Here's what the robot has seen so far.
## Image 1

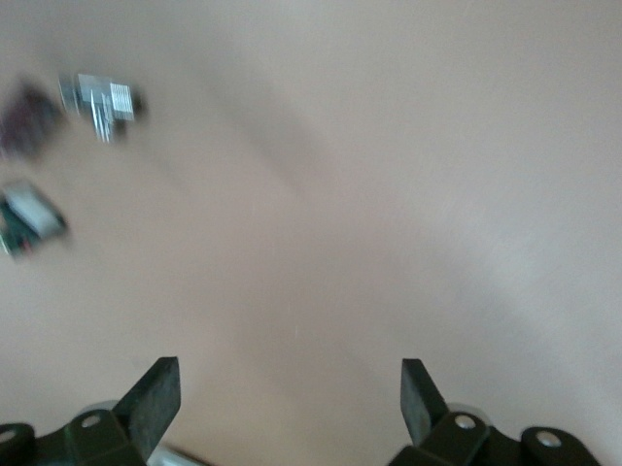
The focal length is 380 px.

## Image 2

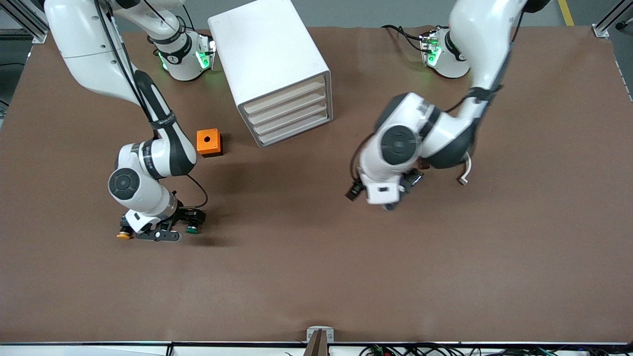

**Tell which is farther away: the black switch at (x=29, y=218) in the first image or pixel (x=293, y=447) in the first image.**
pixel (x=293, y=447) in the first image

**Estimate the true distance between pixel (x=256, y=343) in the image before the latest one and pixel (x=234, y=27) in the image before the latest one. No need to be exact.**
281 mm

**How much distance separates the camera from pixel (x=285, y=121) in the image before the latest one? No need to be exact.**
306 mm

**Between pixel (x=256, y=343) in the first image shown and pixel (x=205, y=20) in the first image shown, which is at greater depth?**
pixel (x=256, y=343) in the first image shown

